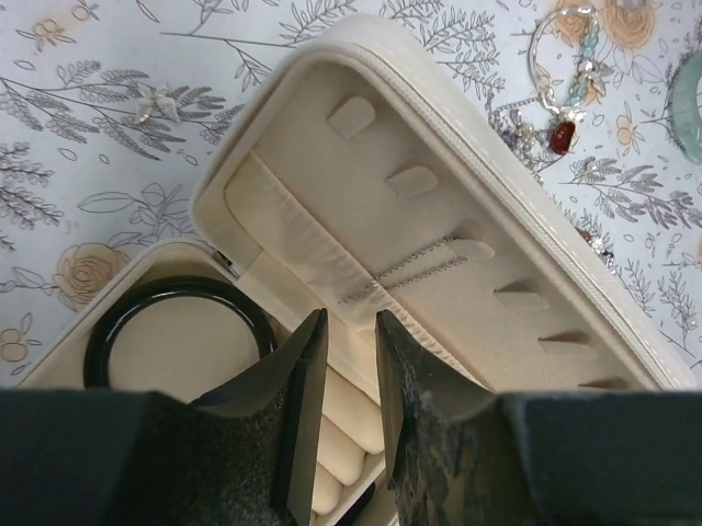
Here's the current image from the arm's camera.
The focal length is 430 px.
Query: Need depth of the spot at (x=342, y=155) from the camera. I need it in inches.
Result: 4.6 in
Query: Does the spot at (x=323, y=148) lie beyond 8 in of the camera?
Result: no
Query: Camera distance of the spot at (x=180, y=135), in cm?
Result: 18.5 cm
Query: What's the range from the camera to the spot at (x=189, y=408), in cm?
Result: 4.1 cm
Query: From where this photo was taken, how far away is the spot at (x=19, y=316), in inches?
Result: 6.7 in
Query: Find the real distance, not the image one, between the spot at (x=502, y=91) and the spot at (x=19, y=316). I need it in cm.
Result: 25.1 cm
